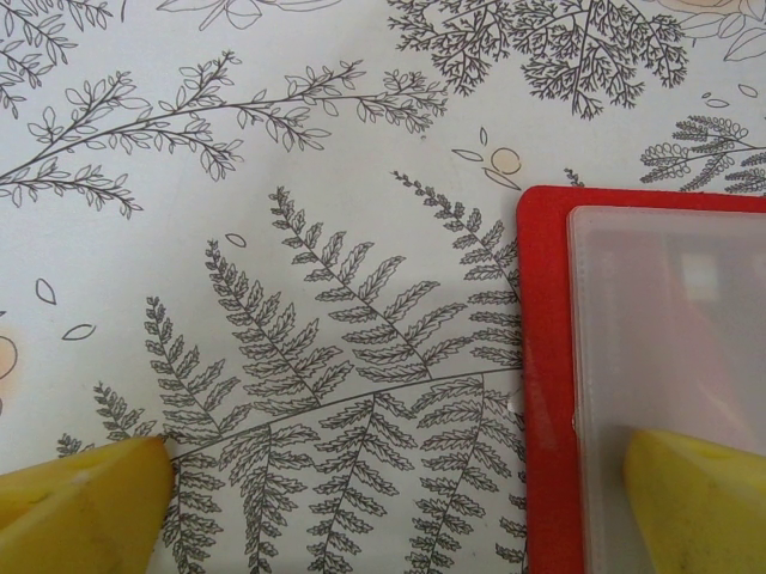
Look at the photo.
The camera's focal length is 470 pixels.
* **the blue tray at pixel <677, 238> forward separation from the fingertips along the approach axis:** can't see any blue tray
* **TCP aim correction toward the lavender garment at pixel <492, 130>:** lavender garment not visible
